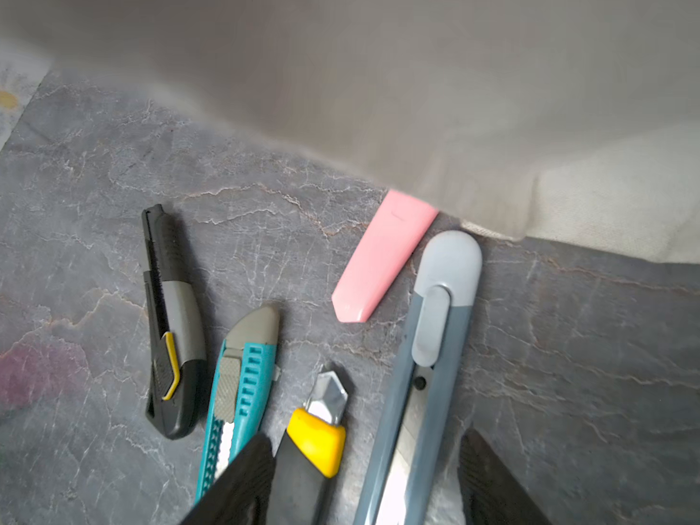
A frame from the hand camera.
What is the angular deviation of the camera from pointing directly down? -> roughly 27 deg
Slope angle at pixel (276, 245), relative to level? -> roughly 0 deg
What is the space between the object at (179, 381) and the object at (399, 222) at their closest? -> roughly 3 inches
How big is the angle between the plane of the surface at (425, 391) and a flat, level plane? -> roughly 5 deg
